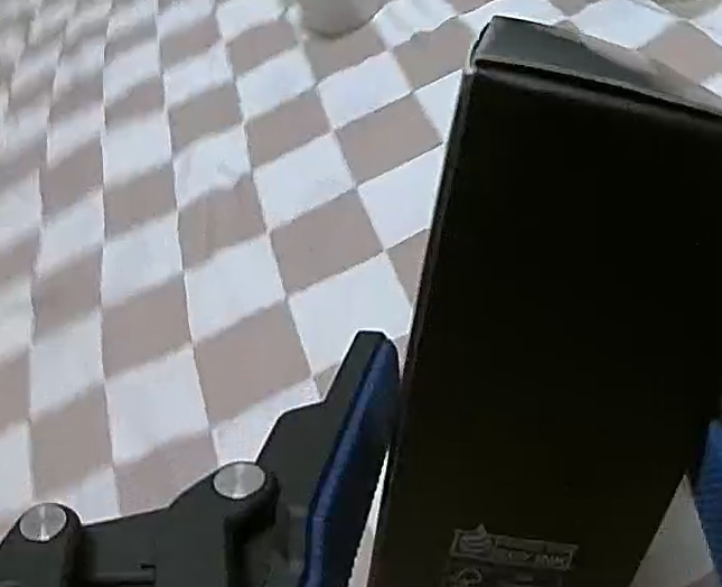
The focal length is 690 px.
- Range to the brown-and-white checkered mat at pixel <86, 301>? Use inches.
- 11.0 inches
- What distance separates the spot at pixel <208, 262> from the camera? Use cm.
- 27.3 centimeters
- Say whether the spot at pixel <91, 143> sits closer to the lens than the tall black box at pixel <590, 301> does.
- no
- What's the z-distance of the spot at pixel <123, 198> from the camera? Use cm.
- 31.3 centimeters
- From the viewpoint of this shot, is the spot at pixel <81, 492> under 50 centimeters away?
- yes
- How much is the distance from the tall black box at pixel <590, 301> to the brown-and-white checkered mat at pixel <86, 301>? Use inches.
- 9.6 inches
